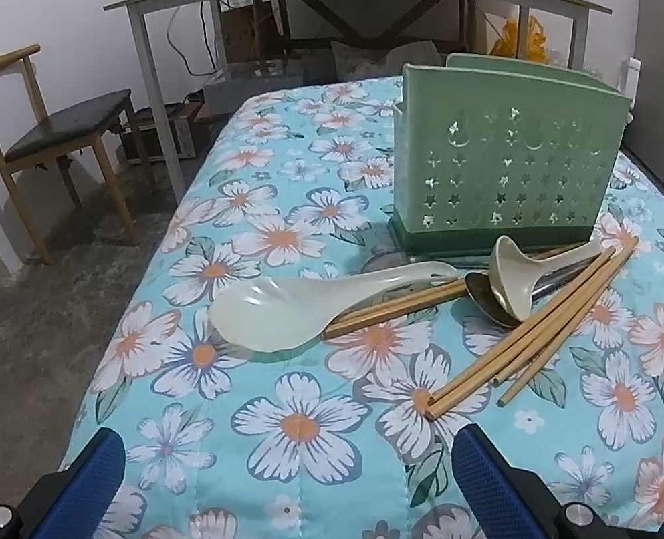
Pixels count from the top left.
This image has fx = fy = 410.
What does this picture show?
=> A gripper's view of a table with a floral cloth, holding a perforated utensil holder, spoons and wooden chopsticks, with a chair in the background.
Depth order question: does the wooden chair at column 45, row 135 come after the floral-covered table at column 301, row 428 going away from the camera?
=> yep
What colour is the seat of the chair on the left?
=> The chair's seat is black.
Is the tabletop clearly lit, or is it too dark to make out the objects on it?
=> The tabletop is lit well enough to see the objects on it clearly.
